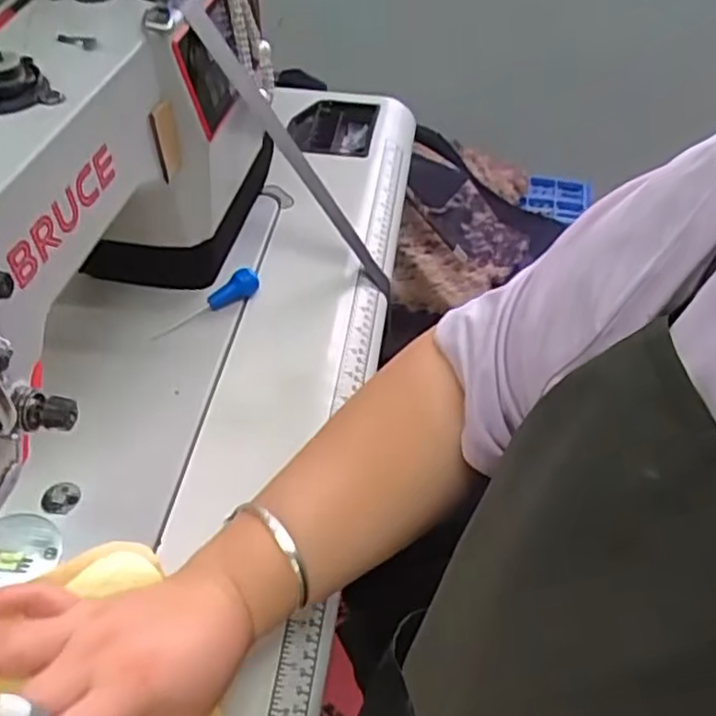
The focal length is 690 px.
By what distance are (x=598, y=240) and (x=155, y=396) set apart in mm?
347

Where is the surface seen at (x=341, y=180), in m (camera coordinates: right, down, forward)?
(-0.017, -0.197, 0.778)

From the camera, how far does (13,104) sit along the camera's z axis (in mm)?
383

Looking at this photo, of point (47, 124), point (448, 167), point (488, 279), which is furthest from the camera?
point (448, 167)

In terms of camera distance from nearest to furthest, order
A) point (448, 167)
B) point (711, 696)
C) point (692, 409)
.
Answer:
point (711, 696) < point (692, 409) < point (448, 167)

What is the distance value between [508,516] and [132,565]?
0.701ft

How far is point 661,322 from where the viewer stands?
256 mm

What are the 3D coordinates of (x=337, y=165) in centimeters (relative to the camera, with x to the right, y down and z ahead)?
(-2.2, -20.7, 75.1)

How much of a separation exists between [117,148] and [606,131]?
796 millimetres

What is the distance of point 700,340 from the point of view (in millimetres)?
245

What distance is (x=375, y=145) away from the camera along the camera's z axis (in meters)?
0.755

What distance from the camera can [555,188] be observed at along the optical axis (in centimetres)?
127.9

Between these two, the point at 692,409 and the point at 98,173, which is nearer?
the point at 692,409

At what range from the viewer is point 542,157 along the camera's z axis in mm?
1228

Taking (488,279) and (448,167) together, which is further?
(448,167)

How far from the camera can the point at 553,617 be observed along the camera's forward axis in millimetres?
245

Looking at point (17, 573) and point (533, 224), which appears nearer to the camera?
point (17, 573)

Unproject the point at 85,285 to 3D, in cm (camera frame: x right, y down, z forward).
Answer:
(-23.7, -6.3, 61.9)

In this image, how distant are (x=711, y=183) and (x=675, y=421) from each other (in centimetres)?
9.2

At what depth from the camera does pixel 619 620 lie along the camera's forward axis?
228 mm

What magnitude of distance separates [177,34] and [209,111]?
6.6cm

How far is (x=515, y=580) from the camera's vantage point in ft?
0.869
